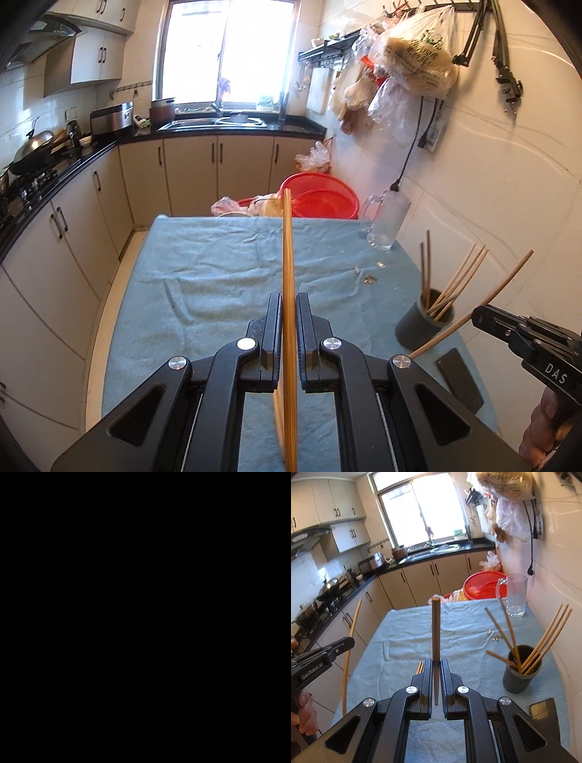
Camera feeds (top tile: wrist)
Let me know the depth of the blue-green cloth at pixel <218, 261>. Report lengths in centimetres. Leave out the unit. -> 46.1
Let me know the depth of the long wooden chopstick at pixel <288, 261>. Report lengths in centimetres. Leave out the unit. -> 14.0
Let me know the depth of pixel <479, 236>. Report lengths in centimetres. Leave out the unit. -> 43.0
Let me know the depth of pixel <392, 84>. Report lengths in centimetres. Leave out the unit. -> 53.6
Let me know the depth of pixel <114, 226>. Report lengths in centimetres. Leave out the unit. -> 116.0
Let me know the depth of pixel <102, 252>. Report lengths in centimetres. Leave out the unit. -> 100.1
